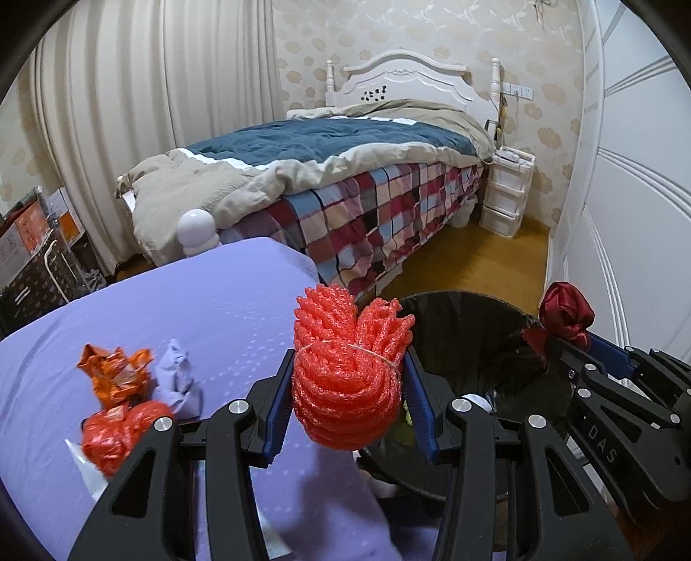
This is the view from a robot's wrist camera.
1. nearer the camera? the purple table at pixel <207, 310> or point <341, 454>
Point <341, 454> is in front.
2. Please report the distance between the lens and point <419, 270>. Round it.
About 130 centimetres from the camera.
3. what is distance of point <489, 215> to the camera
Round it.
Somewhere near 156 centimetres.
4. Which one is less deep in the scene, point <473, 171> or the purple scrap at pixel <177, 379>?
Pretty sure it's the purple scrap at pixel <177, 379>.
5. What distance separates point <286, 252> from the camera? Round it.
About 31 centimetres from the camera.
